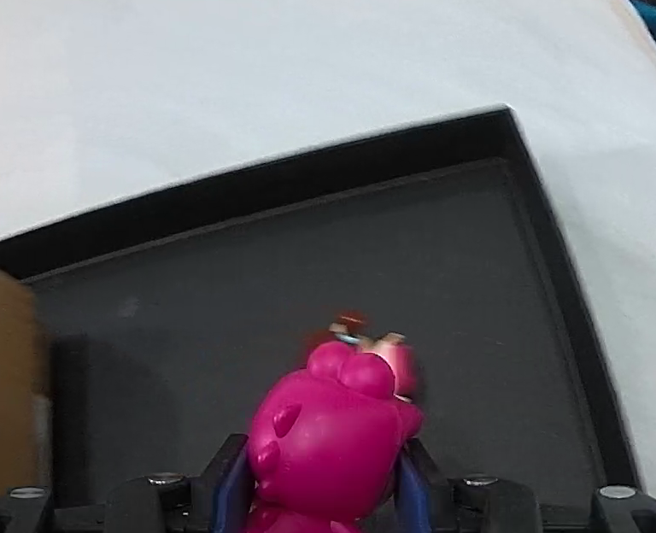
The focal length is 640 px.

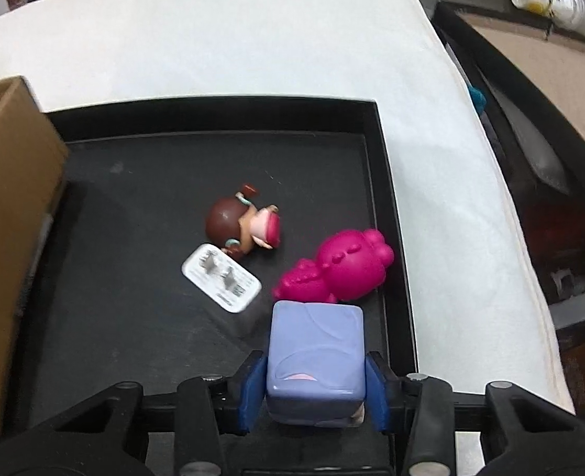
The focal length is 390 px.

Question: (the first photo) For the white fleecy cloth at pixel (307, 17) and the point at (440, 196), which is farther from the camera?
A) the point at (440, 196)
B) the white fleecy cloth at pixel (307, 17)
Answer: B)

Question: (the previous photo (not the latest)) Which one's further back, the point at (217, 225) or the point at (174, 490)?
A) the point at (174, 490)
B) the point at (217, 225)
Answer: B)

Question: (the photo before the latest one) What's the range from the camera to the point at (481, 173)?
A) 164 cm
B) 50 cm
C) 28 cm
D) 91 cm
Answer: C)

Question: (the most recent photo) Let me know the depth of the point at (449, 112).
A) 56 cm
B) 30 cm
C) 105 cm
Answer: B)

